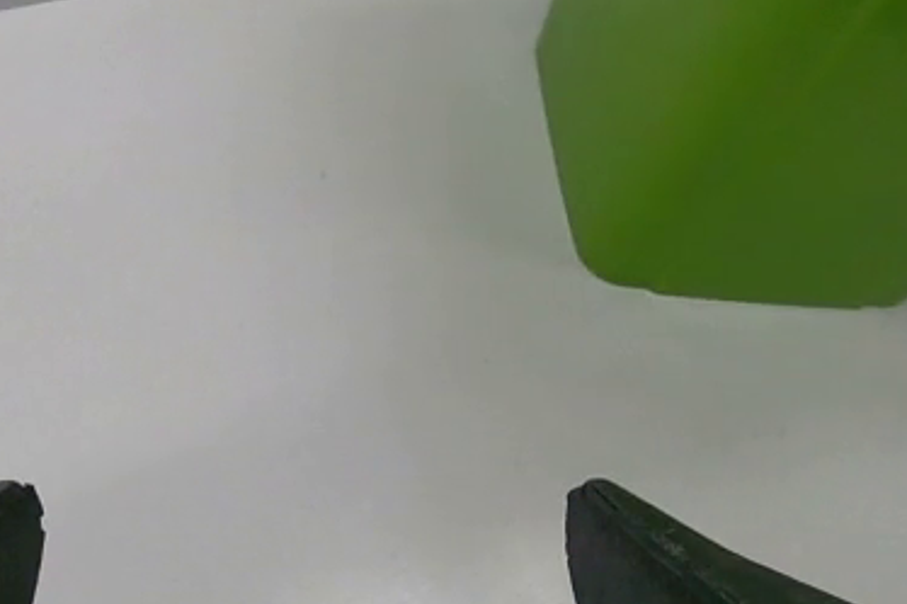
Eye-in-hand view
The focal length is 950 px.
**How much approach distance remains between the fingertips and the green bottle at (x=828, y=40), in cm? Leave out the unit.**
29.4

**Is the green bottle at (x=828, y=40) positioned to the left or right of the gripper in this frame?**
right

